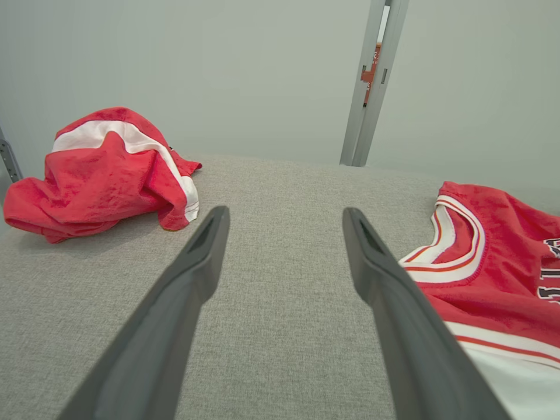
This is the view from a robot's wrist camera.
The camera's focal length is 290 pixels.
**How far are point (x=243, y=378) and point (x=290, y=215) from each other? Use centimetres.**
Around 18.2 cm.

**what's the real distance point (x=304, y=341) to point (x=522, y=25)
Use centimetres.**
86.4 cm

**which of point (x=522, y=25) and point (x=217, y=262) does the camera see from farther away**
Point (x=522, y=25) is more distant.

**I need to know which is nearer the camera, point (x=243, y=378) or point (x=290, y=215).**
I'd say point (x=243, y=378).

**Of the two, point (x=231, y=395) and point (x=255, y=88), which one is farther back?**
My answer is point (x=255, y=88).

